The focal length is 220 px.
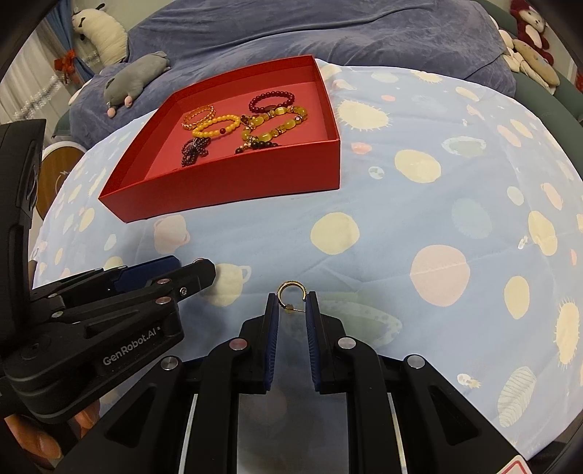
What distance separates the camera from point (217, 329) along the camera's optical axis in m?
0.142

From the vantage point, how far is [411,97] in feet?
0.776

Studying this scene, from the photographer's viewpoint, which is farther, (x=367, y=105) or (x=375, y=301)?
(x=367, y=105)

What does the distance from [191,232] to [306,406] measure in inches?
6.42

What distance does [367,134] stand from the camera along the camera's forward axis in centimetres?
20.4

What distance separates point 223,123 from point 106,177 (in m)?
0.246

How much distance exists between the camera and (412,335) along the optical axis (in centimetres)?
11.7

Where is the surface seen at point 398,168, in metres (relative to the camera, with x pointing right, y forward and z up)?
(0.095, 0.178, 0.069)

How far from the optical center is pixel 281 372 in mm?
123

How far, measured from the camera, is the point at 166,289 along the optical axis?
3.75 inches

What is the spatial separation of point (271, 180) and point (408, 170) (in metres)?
0.120

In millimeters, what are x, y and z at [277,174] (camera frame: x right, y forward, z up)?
(-11, 162, 52)

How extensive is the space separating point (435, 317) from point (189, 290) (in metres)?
0.153

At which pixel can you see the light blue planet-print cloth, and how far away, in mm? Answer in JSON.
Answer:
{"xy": [418, 204], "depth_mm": 158}

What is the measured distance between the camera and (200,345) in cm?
13.8

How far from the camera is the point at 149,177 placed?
243 mm

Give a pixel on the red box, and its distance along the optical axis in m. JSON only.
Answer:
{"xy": [233, 182], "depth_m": 0.167}

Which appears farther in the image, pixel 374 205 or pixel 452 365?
pixel 374 205

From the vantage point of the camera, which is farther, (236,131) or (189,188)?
(236,131)
